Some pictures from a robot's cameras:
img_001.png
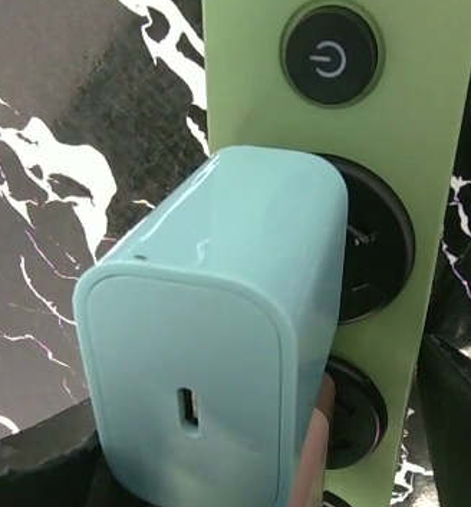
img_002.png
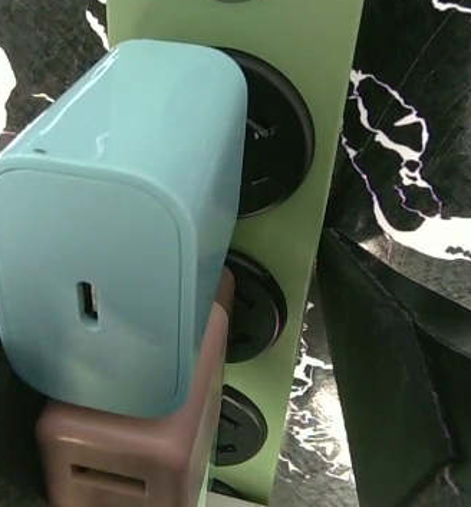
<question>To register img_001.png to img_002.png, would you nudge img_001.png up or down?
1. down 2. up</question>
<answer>2. up</answer>
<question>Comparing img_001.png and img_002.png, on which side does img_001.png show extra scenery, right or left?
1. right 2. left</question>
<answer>2. left</answer>
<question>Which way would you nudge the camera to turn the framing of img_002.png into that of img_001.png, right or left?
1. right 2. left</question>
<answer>2. left</answer>
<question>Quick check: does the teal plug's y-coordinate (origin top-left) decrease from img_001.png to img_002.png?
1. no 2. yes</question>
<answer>2. yes</answer>
